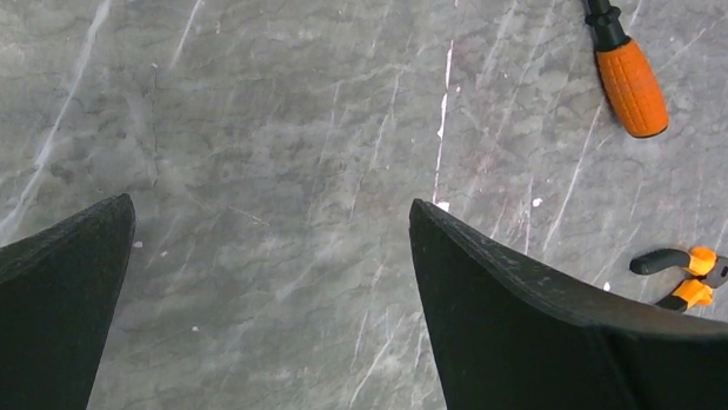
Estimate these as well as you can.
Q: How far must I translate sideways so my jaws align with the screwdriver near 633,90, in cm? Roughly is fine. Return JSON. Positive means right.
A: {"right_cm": 21}
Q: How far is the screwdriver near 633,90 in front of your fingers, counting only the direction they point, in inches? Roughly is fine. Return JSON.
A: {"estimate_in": 6}
